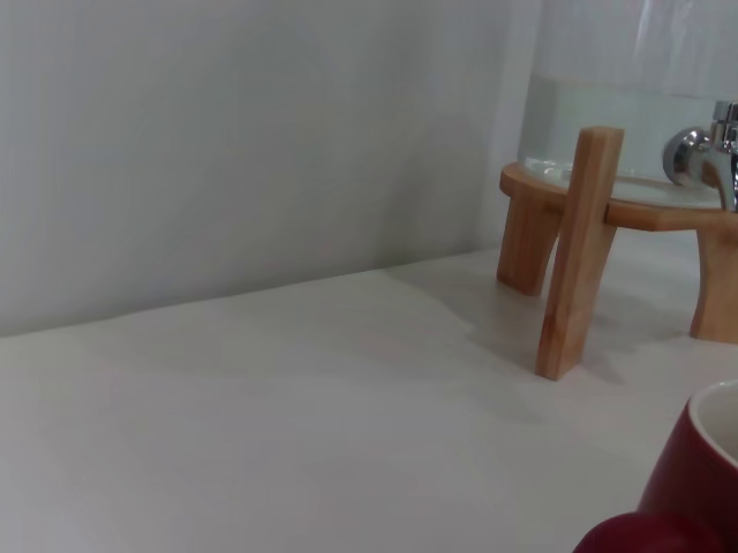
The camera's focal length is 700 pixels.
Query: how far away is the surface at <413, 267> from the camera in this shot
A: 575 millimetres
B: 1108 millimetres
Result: A
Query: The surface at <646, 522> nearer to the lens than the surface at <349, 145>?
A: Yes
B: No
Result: A
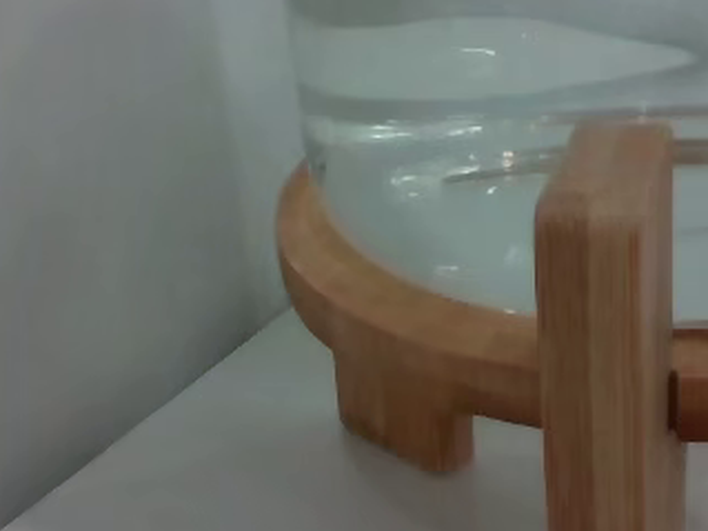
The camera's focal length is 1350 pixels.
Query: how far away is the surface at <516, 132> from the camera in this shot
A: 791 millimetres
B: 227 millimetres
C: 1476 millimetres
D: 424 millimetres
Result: B
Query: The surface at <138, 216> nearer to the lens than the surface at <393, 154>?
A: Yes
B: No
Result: B
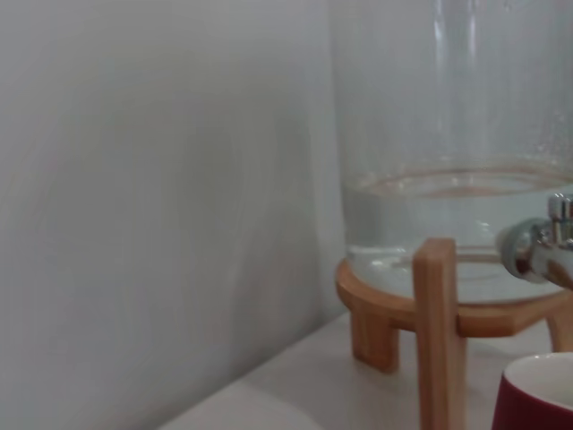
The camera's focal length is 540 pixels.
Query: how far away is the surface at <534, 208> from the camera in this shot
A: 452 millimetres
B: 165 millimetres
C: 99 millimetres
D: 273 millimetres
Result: D
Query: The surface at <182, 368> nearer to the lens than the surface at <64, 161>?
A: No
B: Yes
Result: A
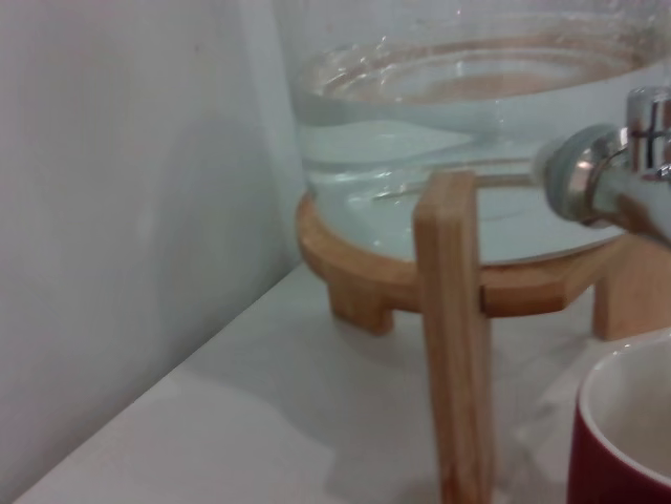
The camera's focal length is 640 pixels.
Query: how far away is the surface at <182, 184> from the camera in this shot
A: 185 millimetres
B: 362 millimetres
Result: B
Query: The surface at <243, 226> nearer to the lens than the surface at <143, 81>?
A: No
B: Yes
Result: A
